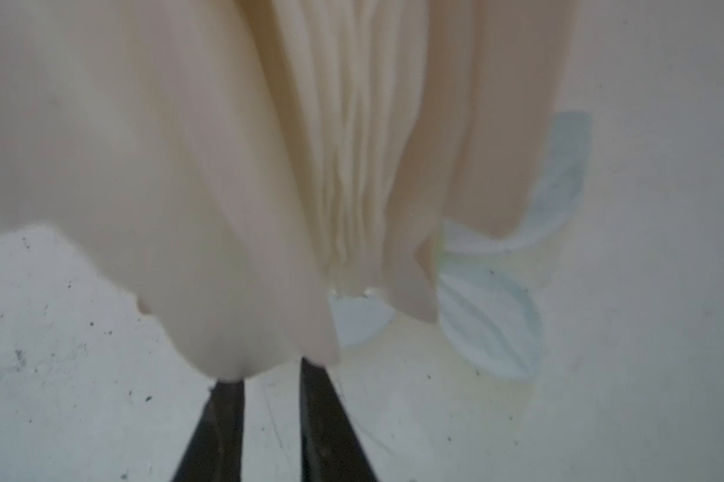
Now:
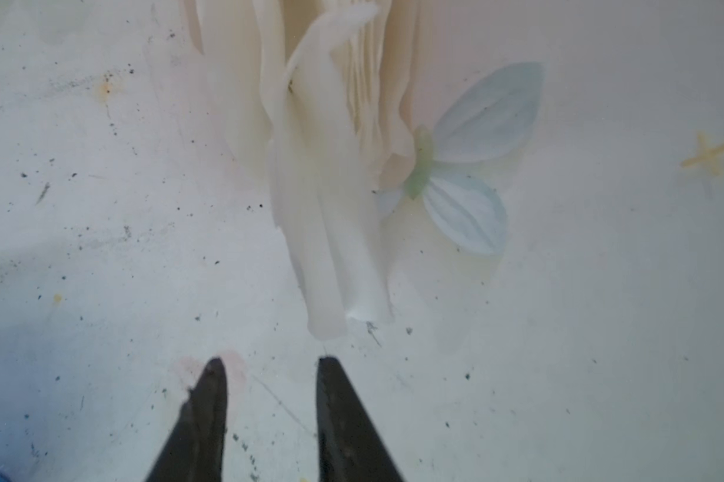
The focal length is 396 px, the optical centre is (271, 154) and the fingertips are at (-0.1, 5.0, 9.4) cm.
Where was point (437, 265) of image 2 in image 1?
[450, 395]
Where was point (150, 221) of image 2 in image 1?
[52, 343]
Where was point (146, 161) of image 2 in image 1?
[44, 257]
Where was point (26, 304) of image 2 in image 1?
out of view
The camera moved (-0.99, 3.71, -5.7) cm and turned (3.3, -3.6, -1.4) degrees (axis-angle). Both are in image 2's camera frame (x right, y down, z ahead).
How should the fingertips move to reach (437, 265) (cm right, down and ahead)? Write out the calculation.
In image 1: (450, 395)
Lens distortion: small
With the camera's turn undone = (450, 395) rotated by (-3.3, 3.6, 1.4) degrees = (482, 441)
Parallax in y = 441 − 265 = 176 px
Pixels from centre = 441 − 154 = 287 px
Depth = (focal length × move down − pixels from centre × move ahead) / parallax = (396 × 3.71 − 287 × (-5.7)) / 176 = (1469.16 − (-1635.9)) / 176 = 3105.06 / 176 = 17.6 cm
Right of the camera ≈ 7.4 cm
Down from the camera ≈ 4.7 cm
From the fingertips = (right, down, depth) − fingertips = (7.4, 4.7, 17.6) − (-0.1, 5.0, 9.4) = (7.5, -0.3, 8.2) cm
Would the fingertips close on that exact spot? no
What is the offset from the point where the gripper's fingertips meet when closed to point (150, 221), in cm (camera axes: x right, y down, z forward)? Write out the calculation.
In image 1: (52, 343)
Lens distortion: small
With the camera's turn undone = (52, 343) rotated by (-3.3, 3.6, 1.4) degrees = (73, 360)
Parallax in y = 360 − 221 = 139 px
Pixels from centre = 360 − 154 = 206 px
Depth = (focal length × move down − pixels from centre × move ahead) / parallax = (396 × 3.71 − 206 × (-5.7)) / 139 = (1469.16 − (-1174.2)) / 139 = 2643.36 / 139 = 19.0 cm
Right of the camera ≈ -5.8 cm
Down from the camera ≈ 3.0 cm
From the fingertips = (right, down, depth) − fingertips = (-5.8, 3.0, 19.0) − (-0.1, 5.0, 9.4) = (-5.7, -2.0, 9.6) cm
Would the fingertips close on that exact spot? no
